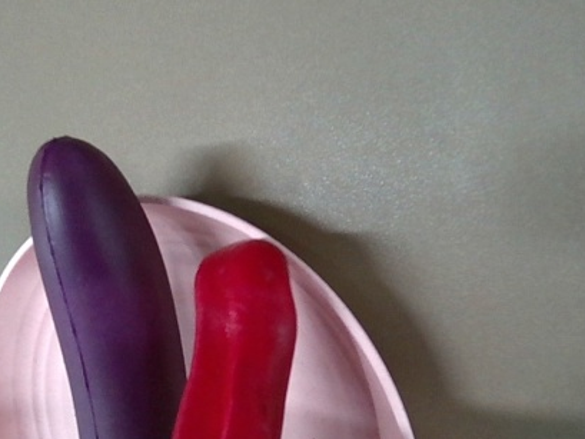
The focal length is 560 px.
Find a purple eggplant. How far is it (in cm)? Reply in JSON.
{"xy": [97, 250], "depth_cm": 16.0}
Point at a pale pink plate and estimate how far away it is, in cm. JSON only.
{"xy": [345, 425], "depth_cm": 18.8}
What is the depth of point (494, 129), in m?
0.159
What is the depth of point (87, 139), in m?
0.228
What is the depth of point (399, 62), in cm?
16.7
